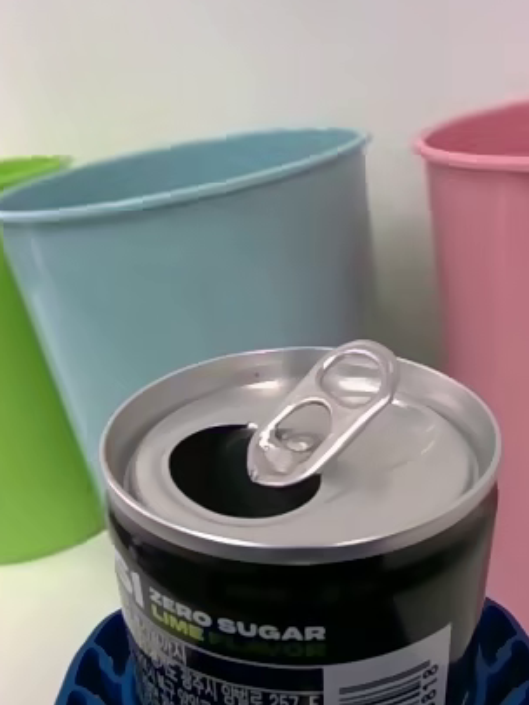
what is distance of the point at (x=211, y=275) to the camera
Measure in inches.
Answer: 9.4 inches
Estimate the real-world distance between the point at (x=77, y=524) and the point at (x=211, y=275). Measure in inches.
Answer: 10.0 inches
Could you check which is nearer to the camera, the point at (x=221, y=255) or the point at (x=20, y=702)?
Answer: the point at (x=221, y=255)
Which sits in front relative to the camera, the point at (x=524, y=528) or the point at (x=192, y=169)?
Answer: the point at (x=524, y=528)
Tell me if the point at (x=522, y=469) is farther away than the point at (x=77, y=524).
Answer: no
